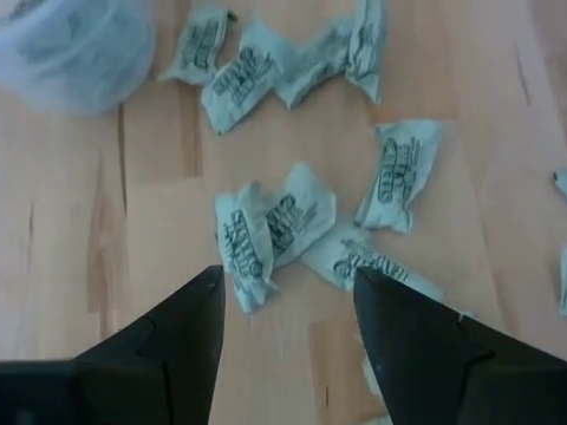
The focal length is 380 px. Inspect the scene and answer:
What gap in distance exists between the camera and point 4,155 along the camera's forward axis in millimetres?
210

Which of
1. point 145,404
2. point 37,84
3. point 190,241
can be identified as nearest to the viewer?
point 145,404

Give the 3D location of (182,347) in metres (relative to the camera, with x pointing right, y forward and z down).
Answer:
(-0.017, 0.064, 0.023)

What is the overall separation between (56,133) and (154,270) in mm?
101

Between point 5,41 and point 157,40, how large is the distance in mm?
103

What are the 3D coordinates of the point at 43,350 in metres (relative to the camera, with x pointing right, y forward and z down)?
(-0.124, 0.186, 0.071)

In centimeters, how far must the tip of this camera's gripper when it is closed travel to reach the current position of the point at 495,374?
6.1

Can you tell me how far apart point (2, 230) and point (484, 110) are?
0.263m

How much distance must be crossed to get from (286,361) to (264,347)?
0.012 metres

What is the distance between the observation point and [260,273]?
0.580ft

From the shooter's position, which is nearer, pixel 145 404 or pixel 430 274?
pixel 145 404

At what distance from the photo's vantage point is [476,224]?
187 millimetres

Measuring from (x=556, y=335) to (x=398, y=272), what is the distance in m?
0.073

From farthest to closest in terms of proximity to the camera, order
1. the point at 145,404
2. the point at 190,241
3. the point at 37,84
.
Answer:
the point at 190,241 → the point at 37,84 → the point at 145,404

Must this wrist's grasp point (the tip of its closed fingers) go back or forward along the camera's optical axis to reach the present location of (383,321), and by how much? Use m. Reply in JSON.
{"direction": "back", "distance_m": 0.021}

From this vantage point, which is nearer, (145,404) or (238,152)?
(145,404)

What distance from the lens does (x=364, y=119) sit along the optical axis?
0.201 m

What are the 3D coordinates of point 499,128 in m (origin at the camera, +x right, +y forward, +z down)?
(0.105, 0.196, -0.041)

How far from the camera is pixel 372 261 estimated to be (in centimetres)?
17.9

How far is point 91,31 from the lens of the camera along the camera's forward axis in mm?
149

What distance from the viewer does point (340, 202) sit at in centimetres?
19.3

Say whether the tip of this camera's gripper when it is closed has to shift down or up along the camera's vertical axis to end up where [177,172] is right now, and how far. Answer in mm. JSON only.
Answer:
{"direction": "up", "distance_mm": 42}

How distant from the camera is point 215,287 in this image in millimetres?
89

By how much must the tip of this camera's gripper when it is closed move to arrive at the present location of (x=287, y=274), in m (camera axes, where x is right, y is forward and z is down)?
(0.000, 0.077, 0.009)

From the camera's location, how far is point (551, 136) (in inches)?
7.61

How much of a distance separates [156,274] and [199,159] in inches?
2.51

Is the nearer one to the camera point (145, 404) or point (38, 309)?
point (145, 404)
